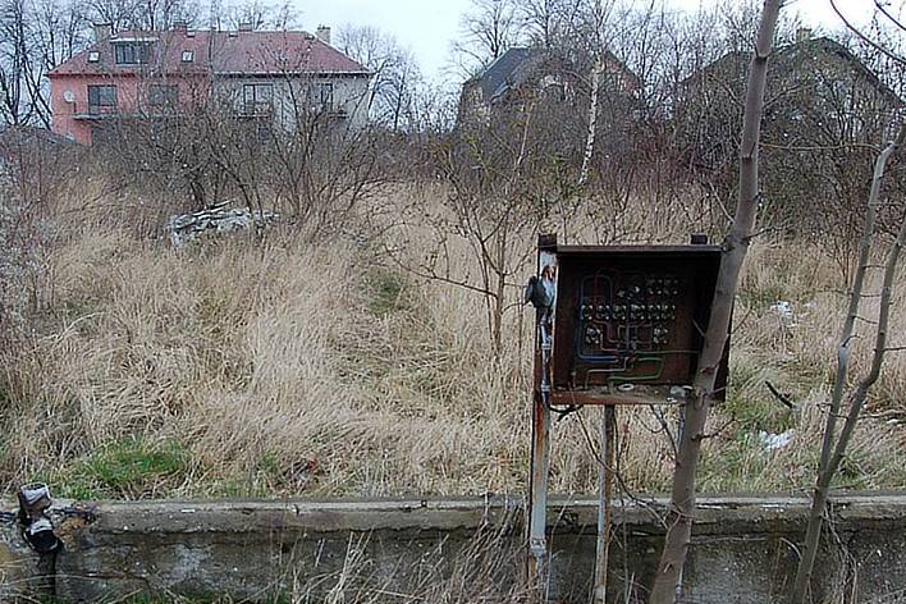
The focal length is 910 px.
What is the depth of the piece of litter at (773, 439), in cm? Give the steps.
Edge pixels: (758, 438), (793, 436)
Physical size ≈ 16.7 cm
Apparent size = √((793 − 758)² + (438 − 436)²) = 35 px
Distance from the camera = focal length × physical size / apparent size = 910 × 16.7 / 35 = 434.2 cm
